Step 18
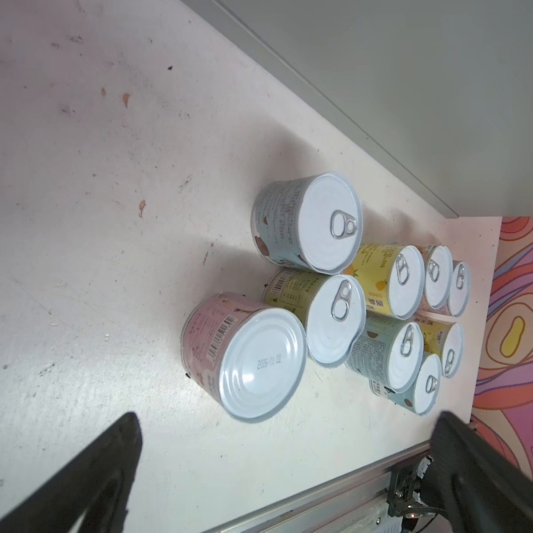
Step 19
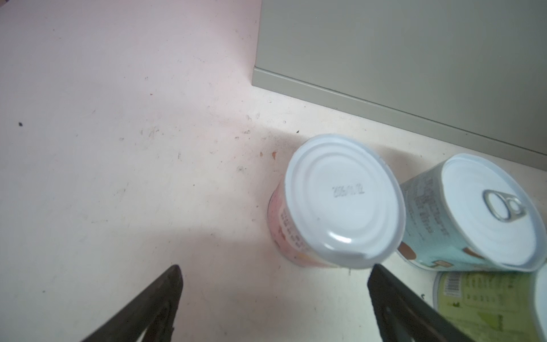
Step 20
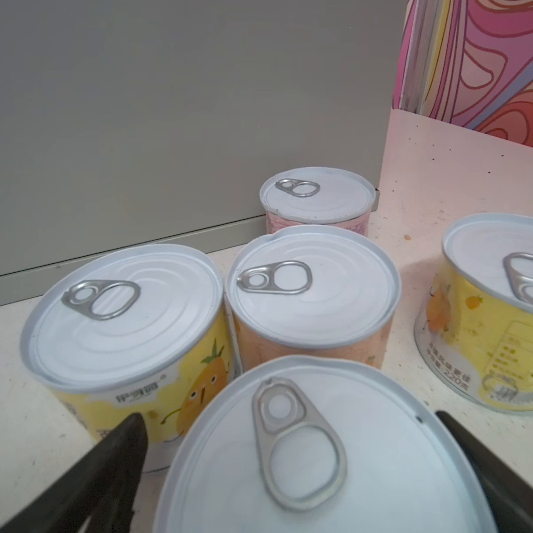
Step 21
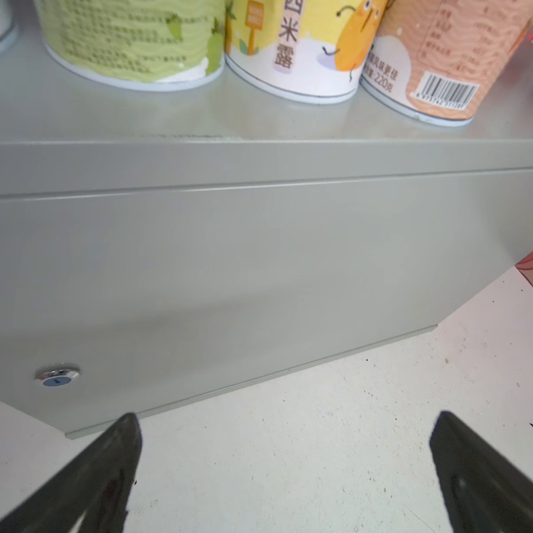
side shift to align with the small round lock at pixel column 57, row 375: Left 16 cm
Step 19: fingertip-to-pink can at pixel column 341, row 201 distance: 5 cm
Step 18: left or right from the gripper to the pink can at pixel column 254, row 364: Left
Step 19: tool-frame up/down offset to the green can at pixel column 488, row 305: Down 4 cm
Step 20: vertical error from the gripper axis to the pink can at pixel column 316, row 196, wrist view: Up 4 cm
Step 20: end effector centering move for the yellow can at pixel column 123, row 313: Left 6 cm / up 2 cm
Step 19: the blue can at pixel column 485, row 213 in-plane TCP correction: Right 14 cm / up 0 cm
